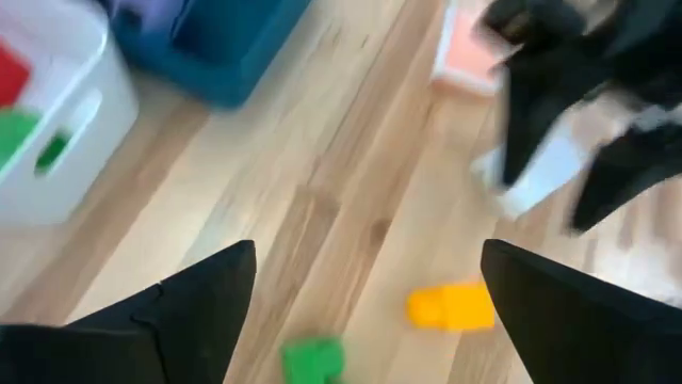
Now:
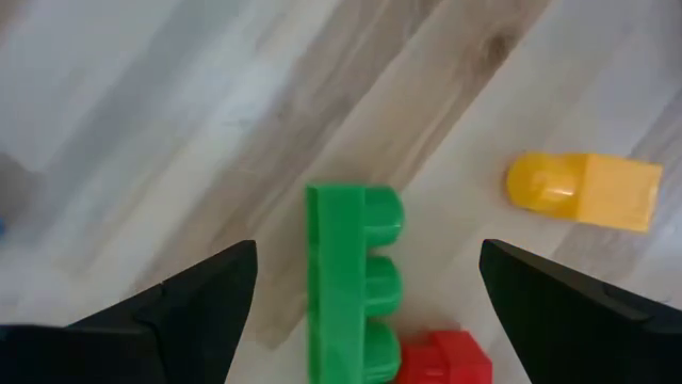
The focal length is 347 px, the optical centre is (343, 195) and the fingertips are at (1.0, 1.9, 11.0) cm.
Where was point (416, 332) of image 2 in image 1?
out of view
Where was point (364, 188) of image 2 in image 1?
[316, 341]
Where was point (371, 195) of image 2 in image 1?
[320, 345]
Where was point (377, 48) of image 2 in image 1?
[308, 246]
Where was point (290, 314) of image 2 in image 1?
out of view
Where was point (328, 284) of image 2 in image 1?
out of view
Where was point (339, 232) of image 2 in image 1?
[304, 376]
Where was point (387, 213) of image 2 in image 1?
[333, 356]
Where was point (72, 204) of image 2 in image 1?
out of view
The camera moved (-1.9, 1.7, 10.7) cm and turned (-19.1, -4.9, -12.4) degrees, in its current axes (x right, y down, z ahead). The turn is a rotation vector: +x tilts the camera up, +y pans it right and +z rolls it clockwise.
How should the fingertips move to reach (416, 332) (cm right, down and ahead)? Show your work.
In image 1: out of view, so can't triangulate
Depth ≈ 17.8 cm
Right of the camera = (x - centre x) * depth / focal length = (416 - 343) * 17.8 / 347 = 3.7 cm
Down from the camera = (y - centre y) * depth / focal length = (332 - 195) * 17.8 / 347 = 7.0 cm
Offset = (right, down, depth) - fingertips = (3.7, 7.0, 17.8) - (1.0, 1.9, 11.0) = (2.7, 5.1, 6.8) cm
If I closed now, would that point be between the fingertips? no
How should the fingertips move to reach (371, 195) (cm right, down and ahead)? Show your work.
In image 1: (320, 345)
Lens distortion: small
Corrected for the turn = (320, 345) rotated by (19.1, 4.9, 12.4) degrees = (333, 217)
Disparity in x = 333 - 371 = -38 px
Pixels from centre = 333 - 343 = -10 px
Depth = (focal length * move right - pixels from centre * move ahead) / disparity = (347 * (-1.9) - (-10) * 10.7) / (-38) = (-659.3 - (-107)) / (-38) = -552.3 / (-38) = 14.5 cm
Right of the camera = (x - centre x) * depth / focal length = (371 - 343) * 14.5 / 347 = 1.2 cm
Down from the camera = (y - centre y) * depth / focal length = (195 - 195) * 14.5 / 347 = 0.0 cm
Offset = (right, down, depth) - fingertips = (1.2, 0.0, 14.5) - (1.0, 1.9, 11.0) = (0.2, -1.9, 3.5) cm
If I closed now, would that point be between the fingertips? no
